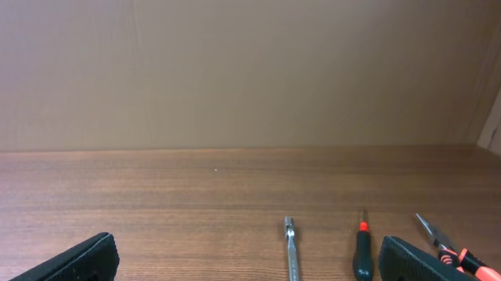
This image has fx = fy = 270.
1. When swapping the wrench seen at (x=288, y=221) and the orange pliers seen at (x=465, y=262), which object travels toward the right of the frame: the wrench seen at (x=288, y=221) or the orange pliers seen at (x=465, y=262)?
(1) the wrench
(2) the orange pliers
(1)
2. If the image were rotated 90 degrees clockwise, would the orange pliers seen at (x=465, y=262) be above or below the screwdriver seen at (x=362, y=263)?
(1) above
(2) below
(2)
